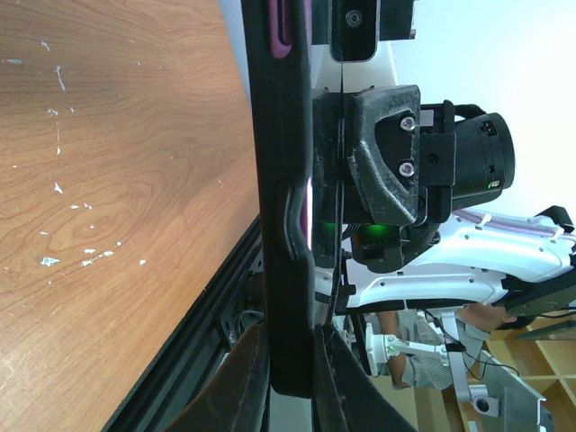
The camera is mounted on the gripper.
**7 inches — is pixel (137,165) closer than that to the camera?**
No

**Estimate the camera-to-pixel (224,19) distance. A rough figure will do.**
Approx. 25 inches

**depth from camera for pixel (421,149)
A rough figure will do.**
Approx. 7 inches

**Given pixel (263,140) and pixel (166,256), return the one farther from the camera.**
Pixel (166,256)

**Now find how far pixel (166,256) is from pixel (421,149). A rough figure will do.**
Approx. 11 inches

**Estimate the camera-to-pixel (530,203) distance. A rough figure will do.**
Approx. 27 inches

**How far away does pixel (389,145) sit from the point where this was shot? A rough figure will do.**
Approx. 6 inches

